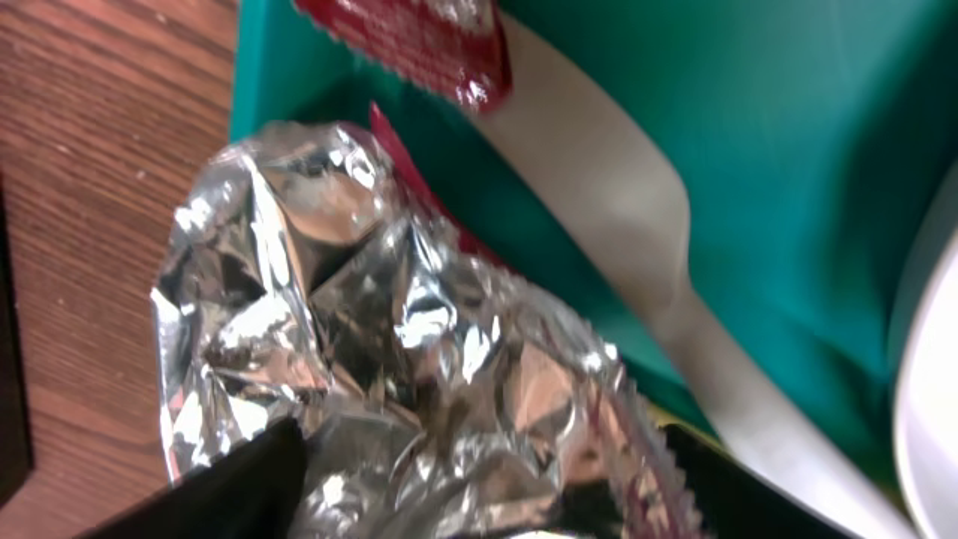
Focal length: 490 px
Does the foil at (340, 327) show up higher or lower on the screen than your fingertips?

higher

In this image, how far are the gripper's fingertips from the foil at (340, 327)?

about 1.4 in

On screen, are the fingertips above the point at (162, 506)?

yes

